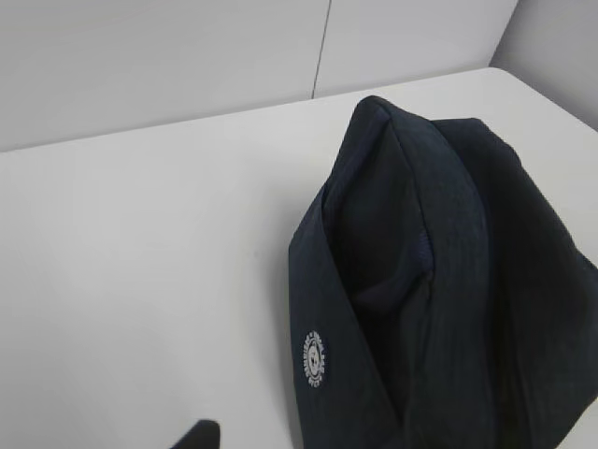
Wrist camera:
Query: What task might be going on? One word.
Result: Grasping
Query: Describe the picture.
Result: A dark navy fabric item with a round white logo stands partly open on a white tabletop, with a dark gripper tip at the bottom edge.
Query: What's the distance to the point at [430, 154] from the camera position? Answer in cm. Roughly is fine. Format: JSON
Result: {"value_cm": 26}
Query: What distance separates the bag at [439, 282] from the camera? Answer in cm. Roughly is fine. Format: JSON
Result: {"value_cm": 22}
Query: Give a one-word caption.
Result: Fabric
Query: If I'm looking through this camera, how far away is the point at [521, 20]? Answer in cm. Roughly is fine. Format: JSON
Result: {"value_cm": 82}
